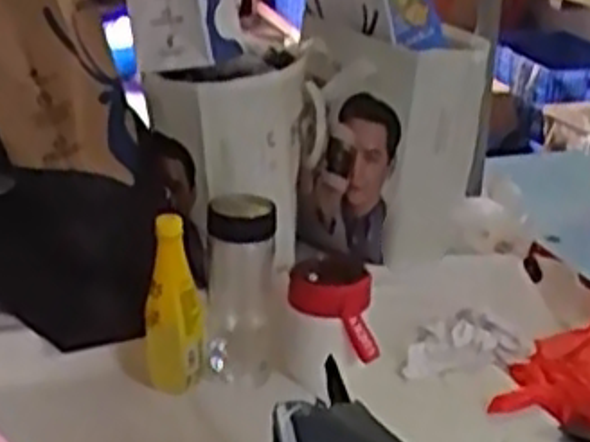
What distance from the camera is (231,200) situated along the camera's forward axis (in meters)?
1.220

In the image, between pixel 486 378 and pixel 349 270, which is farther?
pixel 349 270

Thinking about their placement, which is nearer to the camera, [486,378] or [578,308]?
[486,378]

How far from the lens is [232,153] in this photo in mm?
1232

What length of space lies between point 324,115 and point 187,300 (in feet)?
1.017

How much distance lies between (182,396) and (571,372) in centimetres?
44.6

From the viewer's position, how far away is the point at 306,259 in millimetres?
1441

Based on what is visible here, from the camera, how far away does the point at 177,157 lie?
1.297 m

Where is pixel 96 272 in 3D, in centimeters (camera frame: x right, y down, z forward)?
(-21.9, 5.6, 119.8)

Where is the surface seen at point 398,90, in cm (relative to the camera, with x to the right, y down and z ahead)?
(12.2, -15.4, 125.7)

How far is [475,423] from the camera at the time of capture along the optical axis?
1.191 meters

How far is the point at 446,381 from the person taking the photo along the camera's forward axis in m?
1.250

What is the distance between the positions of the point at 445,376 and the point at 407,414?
73 mm

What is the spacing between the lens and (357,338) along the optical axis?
120.9 centimetres

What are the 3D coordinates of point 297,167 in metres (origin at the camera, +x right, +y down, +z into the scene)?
(0.004, -0.069, 1.386)

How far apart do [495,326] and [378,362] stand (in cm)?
16.2

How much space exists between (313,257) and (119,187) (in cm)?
33.8

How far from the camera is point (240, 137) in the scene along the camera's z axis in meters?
1.231

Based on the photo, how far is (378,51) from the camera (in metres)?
1.254

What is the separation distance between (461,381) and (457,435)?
75 mm

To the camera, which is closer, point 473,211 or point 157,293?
point 157,293
